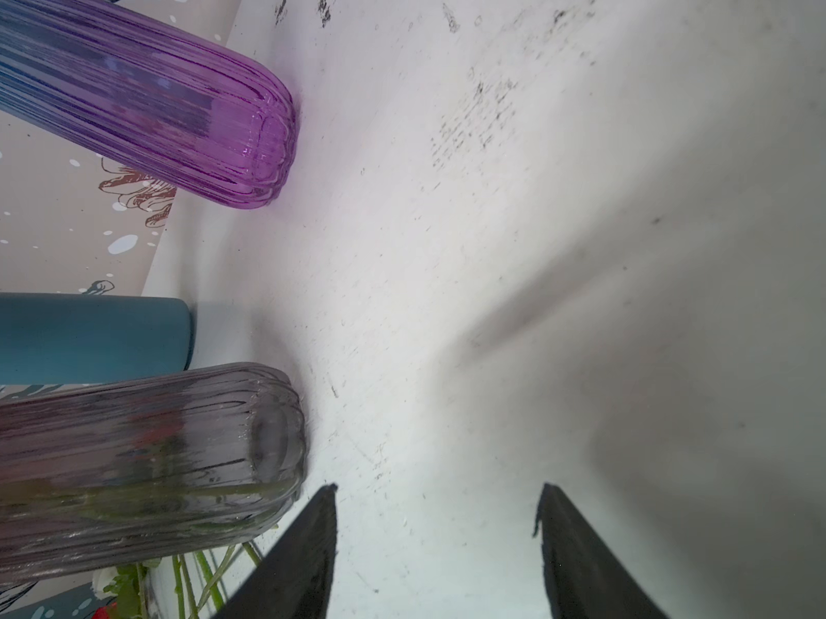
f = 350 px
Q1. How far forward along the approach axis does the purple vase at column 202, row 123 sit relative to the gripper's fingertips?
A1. 20.5 centimetres

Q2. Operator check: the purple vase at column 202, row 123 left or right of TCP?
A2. left

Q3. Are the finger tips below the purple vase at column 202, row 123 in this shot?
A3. yes

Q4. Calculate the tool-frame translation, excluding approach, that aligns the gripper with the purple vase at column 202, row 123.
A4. left 15.9 centimetres and up 8.4 centimetres

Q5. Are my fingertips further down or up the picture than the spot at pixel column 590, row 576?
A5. up

